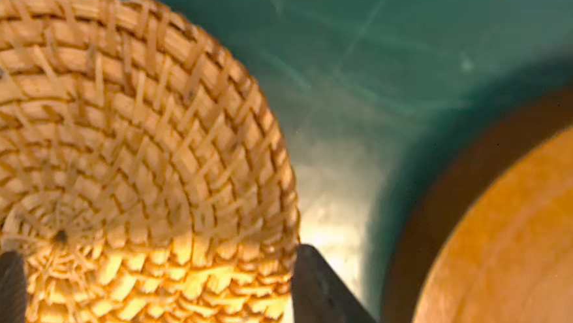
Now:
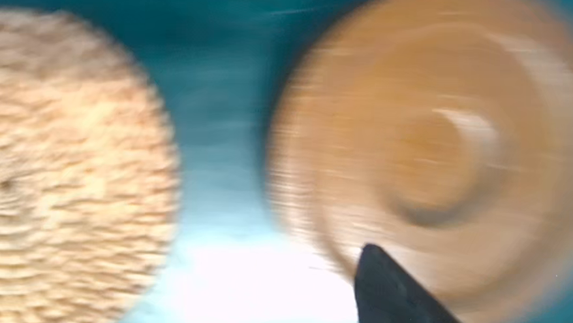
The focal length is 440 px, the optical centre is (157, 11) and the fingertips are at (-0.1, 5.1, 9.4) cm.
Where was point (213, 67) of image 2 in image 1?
[329, 174]
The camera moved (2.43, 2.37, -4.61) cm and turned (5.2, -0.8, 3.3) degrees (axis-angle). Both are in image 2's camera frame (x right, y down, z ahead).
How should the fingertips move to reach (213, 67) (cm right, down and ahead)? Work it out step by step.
Match in image 1: (329, 174)
Lens distortion: small
Corrected for the turn = (329, 174) rotated by (-5.2, 0.8, -3.3) degrees = (354, 211)
Parallax in y = 211 - 67 = 144 px
Pixels from centre = 211 - 11 = 200 px
Depth = (focal length · move down - pixels from centre · move ahead) / parallax = (440 · 2.37 - 200 · (-4.61)) / 144 = (1042.8 - (-922)) / 144 = 1964.8 / 144 = 13.6 cm
Right of the camera = (x - centre x) · depth / focal length = (213 - 157) · 13.6 / 440 = 1.7 cm
Down from the camera = (y - centre y) · depth / focal length = (67 - 11) · 13.6 / 440 = 1.7 cm
Offset = (right, down, depth) - fingertips = (1.7, 1.7, 13.6) - (-0.1, 5.1, 9.4) = (1.8, -3.4, 4.2) cm
If I closed now, would that point be between the fingertips? no
